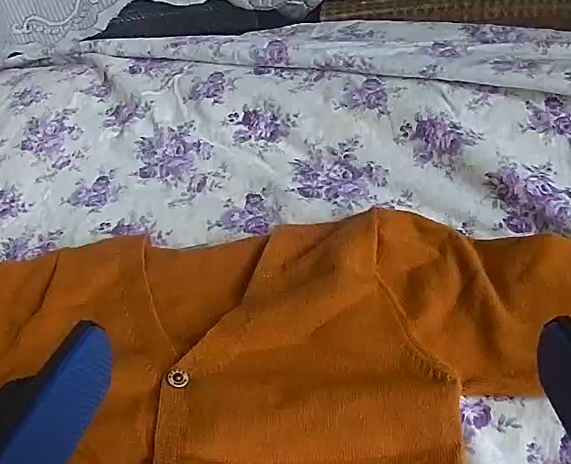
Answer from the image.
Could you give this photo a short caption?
Orange cardigan on floral bedding
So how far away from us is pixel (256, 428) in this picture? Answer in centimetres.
26.3 cm
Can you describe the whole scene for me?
An orange V-neck cardigan is laid out on a white fabric covered in purple flower bunches, with a sleeve stretching to the right. Two blue and black gripper fingers reach in from the lower left and right. At the top edge there is some white patterned fabric, along with a dark area and a brown textured surface.
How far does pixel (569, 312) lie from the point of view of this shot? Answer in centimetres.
27.4 cm
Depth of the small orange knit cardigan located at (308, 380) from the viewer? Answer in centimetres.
27.9 cm
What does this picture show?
An orange knit cardigan with a button at the front lies spread out on a white cloth printed with purple flowers, with blue gripper tips at the edges of the view.
